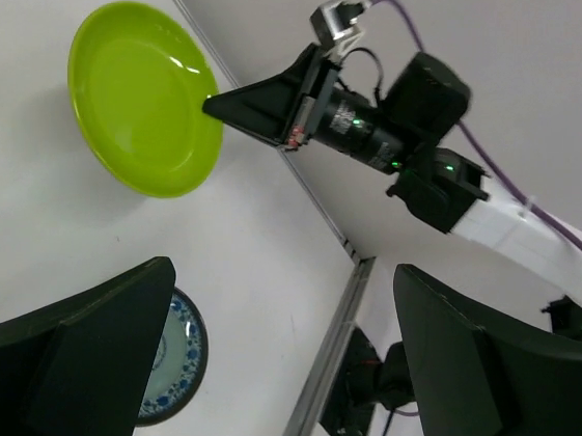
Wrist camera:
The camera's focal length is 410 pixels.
- If you covered the right half of this photo with your hand, would most of the patterned plate seen at (181, 358) still be visible?
- yes
- With columns numbered from the left edge, is the column shift that would bring the green plate seen at (139, 78) to the centre positive or negative?
- positive
